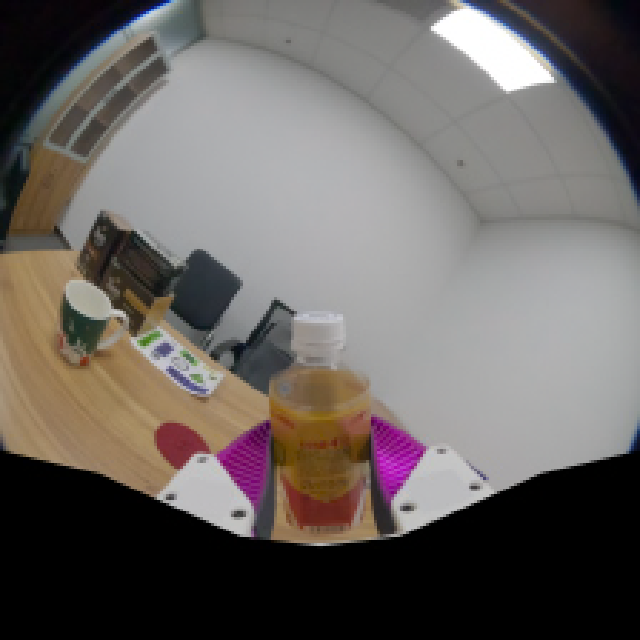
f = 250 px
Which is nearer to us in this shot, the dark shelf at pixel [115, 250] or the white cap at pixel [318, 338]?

It looks like the white cap is nearer.

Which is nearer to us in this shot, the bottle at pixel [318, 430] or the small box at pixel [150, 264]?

It looks like the bottle is nearer.

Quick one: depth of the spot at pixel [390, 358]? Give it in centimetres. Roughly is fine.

It's about 190 centimetres away.

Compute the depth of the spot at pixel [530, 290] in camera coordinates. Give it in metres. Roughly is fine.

I'd estimate 1.08 metres.

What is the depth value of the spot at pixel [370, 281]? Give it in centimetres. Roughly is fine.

About 174 centimetres.

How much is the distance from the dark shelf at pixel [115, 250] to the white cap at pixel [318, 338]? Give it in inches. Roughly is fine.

It's about 20 inches.

